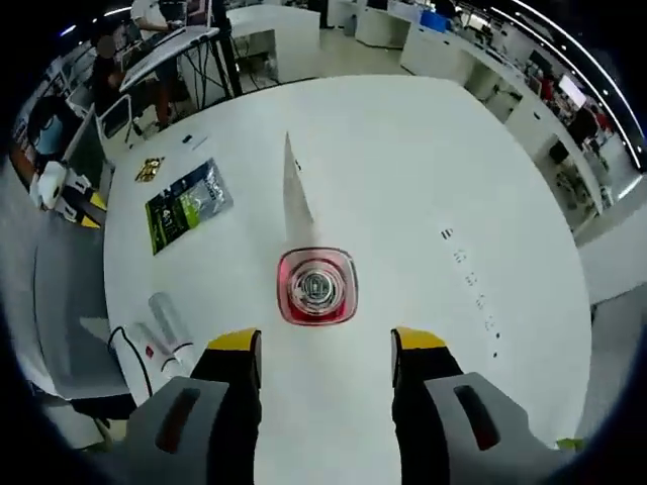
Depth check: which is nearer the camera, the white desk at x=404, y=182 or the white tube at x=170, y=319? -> white tube
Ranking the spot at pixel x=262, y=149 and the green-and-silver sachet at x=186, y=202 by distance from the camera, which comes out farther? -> spot at pixel x=262, y=149
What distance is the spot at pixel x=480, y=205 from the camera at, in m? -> 0.325
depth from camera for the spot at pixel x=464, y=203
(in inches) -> 12.7
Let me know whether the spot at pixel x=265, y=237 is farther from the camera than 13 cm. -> yep
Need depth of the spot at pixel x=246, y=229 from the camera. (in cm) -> 28.1
